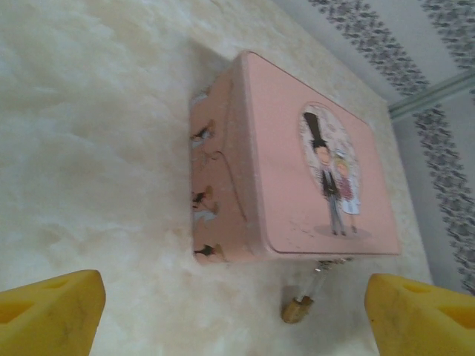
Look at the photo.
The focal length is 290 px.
Input: Looking down the gripper's axis, how far ahead of the tips is the pink tin @ (287, 178), in inches? Roughly is fine.
Output: 6
Input: 5 in forward along the gripper axis — would that still leave it short of the round bride-and-groom drawing @ (330, 156)?
Output: Yes
Input: Relative to the gripper, is the round bride-and-groom drawing @ (330, 156) on the left?
Output: No
